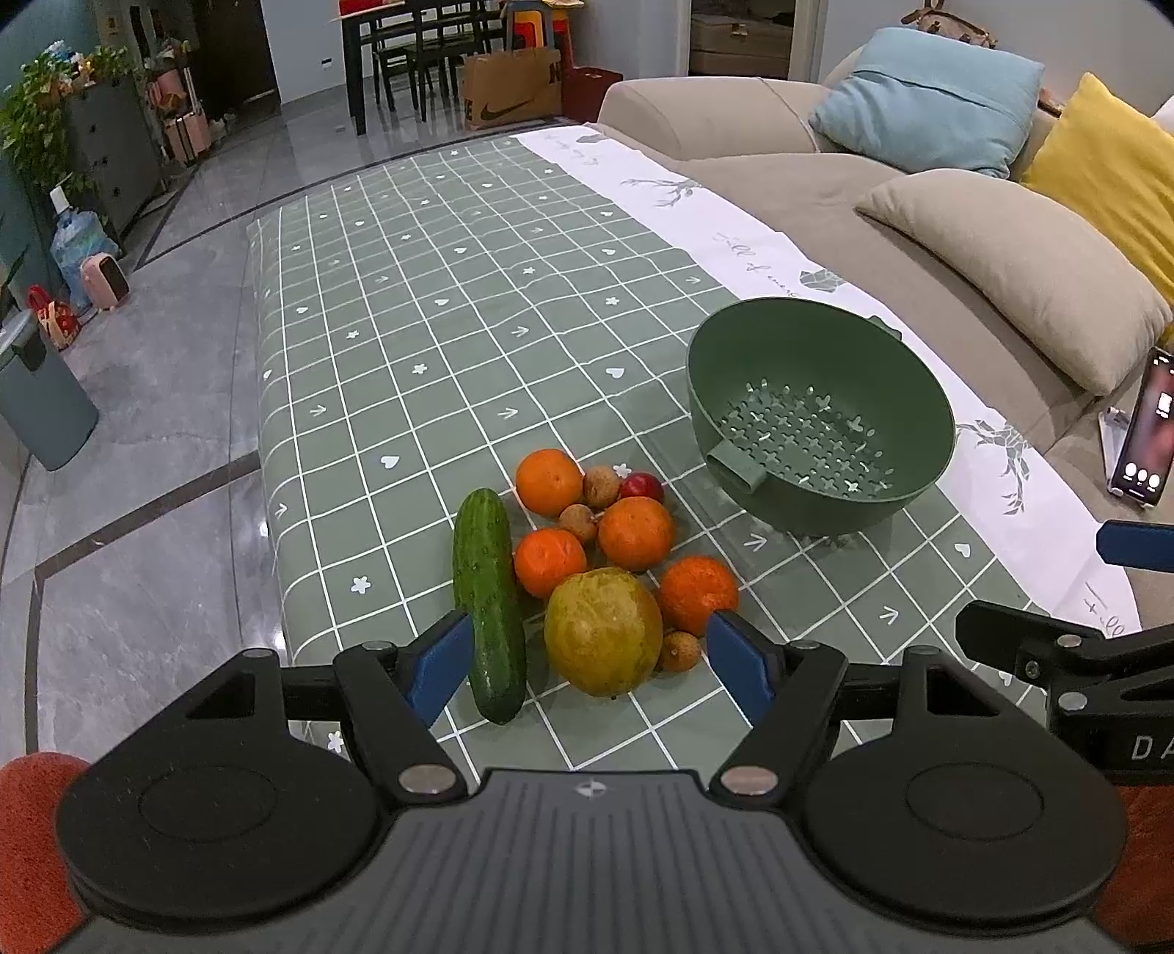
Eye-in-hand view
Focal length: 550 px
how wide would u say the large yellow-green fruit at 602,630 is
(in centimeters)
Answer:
6.1 cm.
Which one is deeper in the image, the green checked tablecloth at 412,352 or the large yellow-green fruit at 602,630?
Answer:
The green checked tablecloth.
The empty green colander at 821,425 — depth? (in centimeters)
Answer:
41.6 cm.
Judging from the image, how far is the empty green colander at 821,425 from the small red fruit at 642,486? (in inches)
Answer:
6.8 in.
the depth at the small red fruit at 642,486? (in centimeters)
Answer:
35.4 cm.
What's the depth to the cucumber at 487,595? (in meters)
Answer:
0.298 m.
